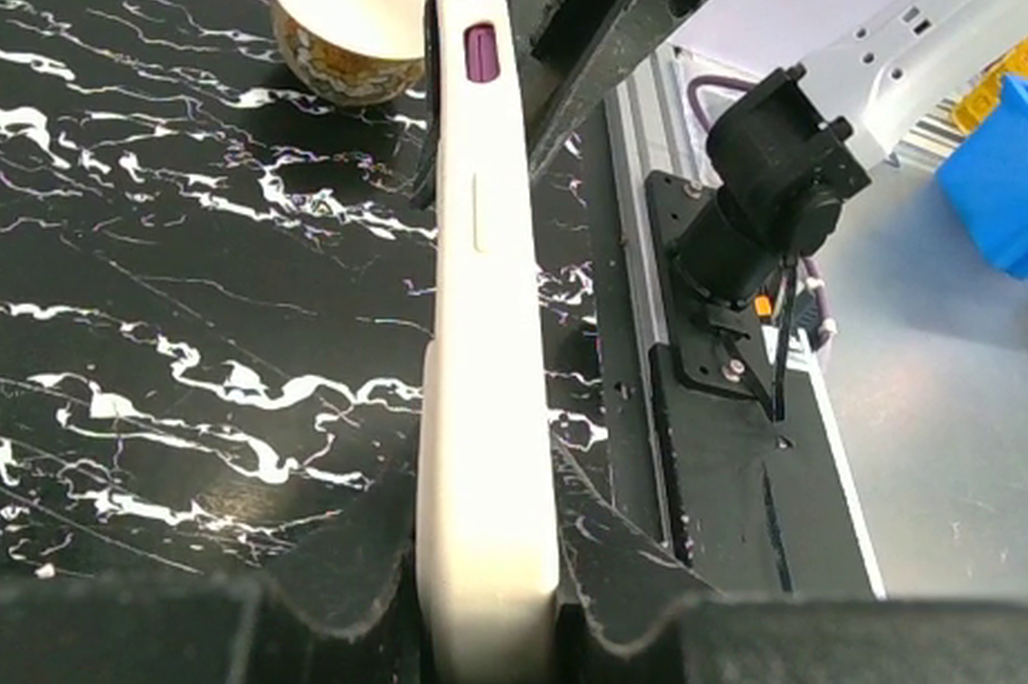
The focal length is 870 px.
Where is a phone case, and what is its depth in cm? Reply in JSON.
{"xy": [488, 399], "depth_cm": 9.0}
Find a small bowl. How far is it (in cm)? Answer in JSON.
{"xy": [349, 7], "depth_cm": 58.5}
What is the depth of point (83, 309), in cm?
41.5
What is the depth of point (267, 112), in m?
0.550
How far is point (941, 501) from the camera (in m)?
0.569
